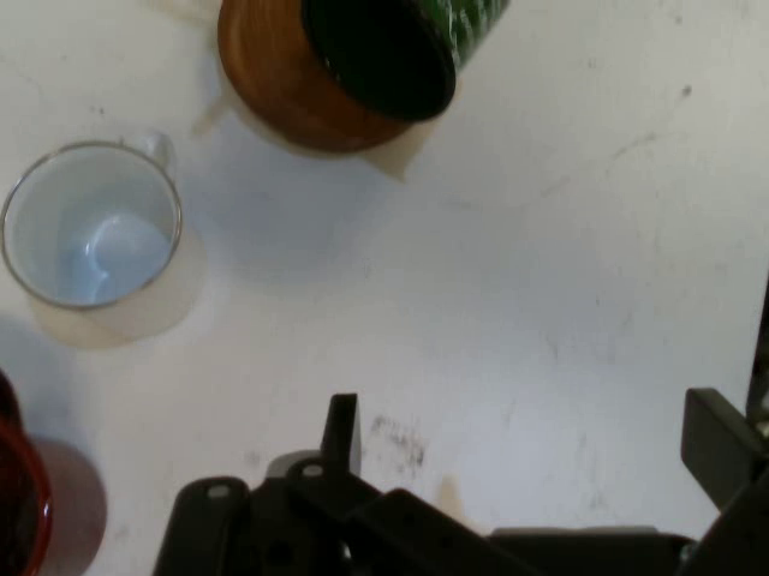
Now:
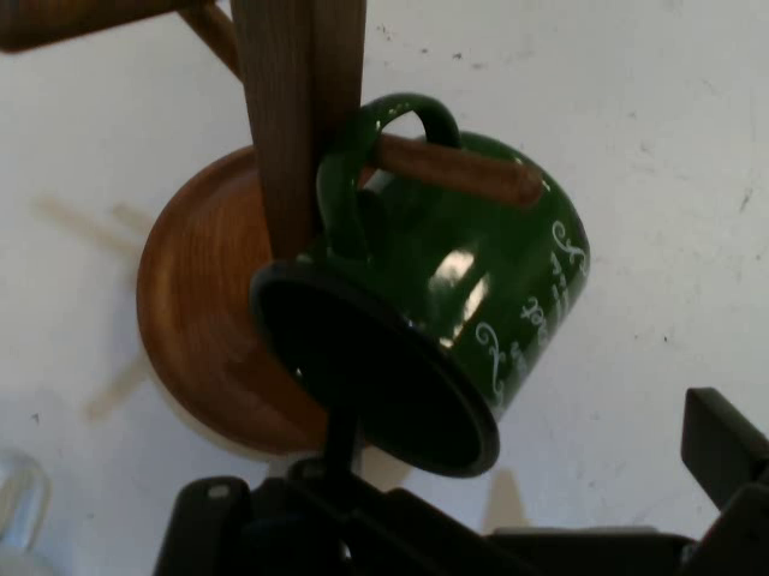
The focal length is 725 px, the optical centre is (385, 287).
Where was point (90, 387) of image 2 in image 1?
[192, 116]
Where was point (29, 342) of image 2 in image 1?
[146, 89]
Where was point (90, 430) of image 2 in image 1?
[196, 143]
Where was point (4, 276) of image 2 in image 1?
[122, 47]
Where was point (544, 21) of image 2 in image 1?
out of view
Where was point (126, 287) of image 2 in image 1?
[207, 50]
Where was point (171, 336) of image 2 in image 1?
[244, 74]
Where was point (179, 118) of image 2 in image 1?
out of view
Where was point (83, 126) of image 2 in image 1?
out of view
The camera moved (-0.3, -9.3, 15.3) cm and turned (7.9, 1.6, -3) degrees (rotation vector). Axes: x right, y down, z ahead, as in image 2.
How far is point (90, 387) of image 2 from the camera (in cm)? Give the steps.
In image 1: (192, 116)
Lens distortion: small
Corrected for the turn = (192, 116) rotated by (-7.9, -1.6, 3) degrees = (181, 208)
Disparity in y = 208 - 387 = -179 px
Pixels from centre = 208 - 287 = -79 px
Depth = (focal length * move down - pixels from centre * move ahead) / disparity = (725 * (-9.3) - (-79) * 15.3) / (-179) = (-6742.5 - (-1208.7)) / (-179) = -5533.8 / (-179) = 30.9 cm
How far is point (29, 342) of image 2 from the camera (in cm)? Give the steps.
In image 1: (146, 89)
Lens distortion: small
Corrected for the turn = (146, 89) rotated by (-7.9, -1.6, 3) degrees = (138, 179)
Disparity in y = 179 - 342 = -163 px
Pixels from centre = 179 - 287 = -108 px
Depth = (focal length * move down - pixels from centre * move ahead) / disparity = (725 * (-9.3) - (-108) * 15.3) / (-163) = (-6742.5 - (-1652.4)) / (-163) = -5090.1 / (-163) = 31.2 cm
